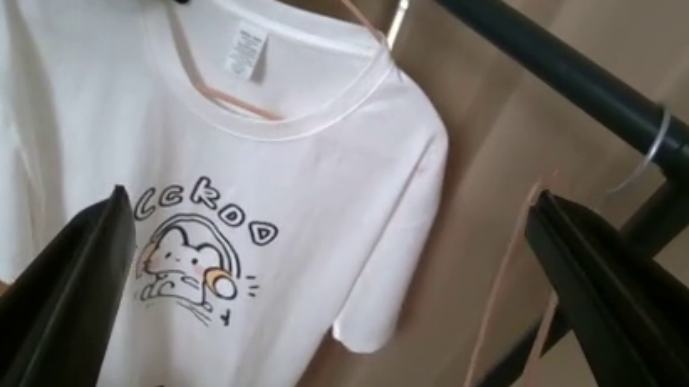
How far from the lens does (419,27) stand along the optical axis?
2.314 feet

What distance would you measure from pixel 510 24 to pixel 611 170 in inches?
12.60

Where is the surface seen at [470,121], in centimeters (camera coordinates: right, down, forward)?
(15.3, -8.7, 68.8)

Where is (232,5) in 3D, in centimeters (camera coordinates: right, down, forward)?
(-10.0, -16.5, 48.4)

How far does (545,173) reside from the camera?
0.638m

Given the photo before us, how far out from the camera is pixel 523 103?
0.623 metres

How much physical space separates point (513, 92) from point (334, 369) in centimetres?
69.2

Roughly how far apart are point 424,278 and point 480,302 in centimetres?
8.9

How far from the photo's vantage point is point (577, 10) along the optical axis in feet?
1.831

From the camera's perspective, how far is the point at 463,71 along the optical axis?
2.225ft

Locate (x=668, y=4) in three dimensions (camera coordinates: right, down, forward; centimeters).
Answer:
(27.9, -16.3, 50.5)

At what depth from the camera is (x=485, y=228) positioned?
0.721 m

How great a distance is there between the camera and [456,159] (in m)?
0.712

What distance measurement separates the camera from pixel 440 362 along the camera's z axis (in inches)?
34.33

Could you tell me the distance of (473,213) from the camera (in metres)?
0.722
